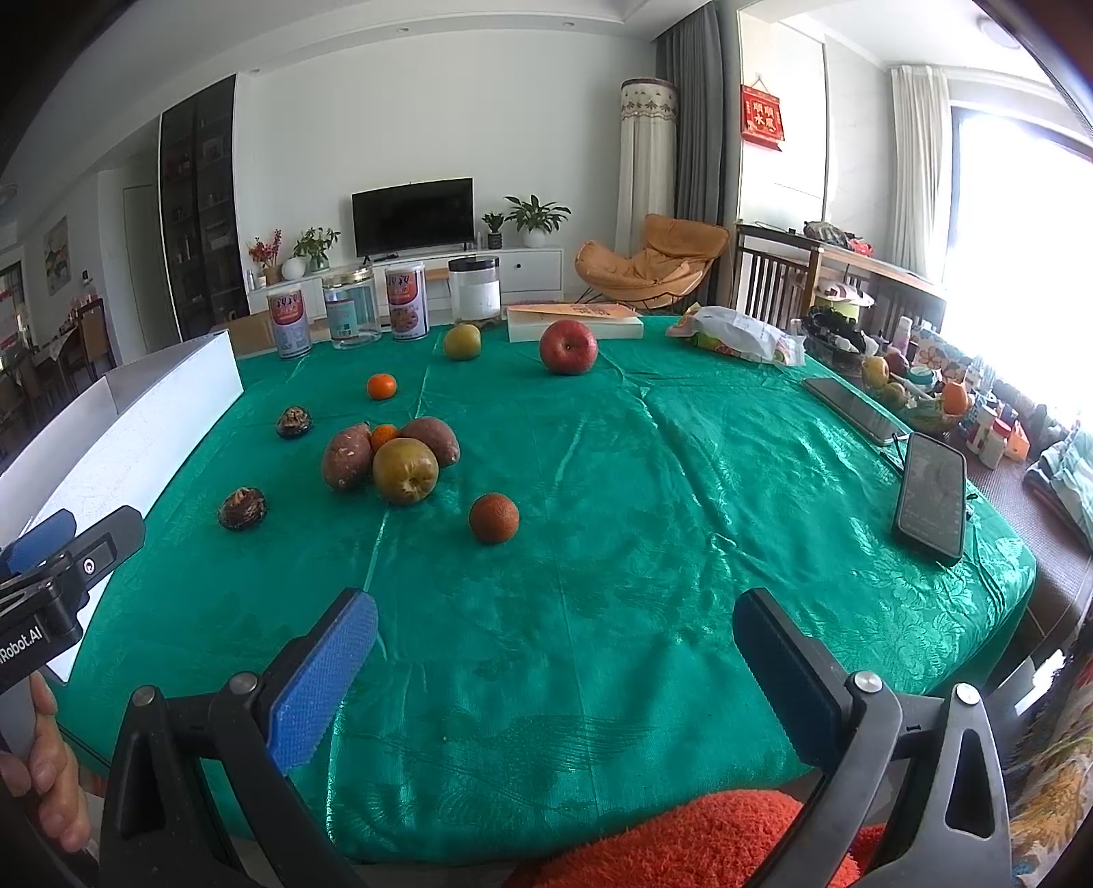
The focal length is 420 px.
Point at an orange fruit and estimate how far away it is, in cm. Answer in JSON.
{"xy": [495, 516], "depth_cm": 26.2}
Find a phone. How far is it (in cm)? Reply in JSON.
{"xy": [828, 390], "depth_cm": 48.1}
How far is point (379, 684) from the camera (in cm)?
18.4
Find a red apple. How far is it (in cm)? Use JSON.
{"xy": [567, 346], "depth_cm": 47.3}
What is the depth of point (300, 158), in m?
2.001
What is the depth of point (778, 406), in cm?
44.6
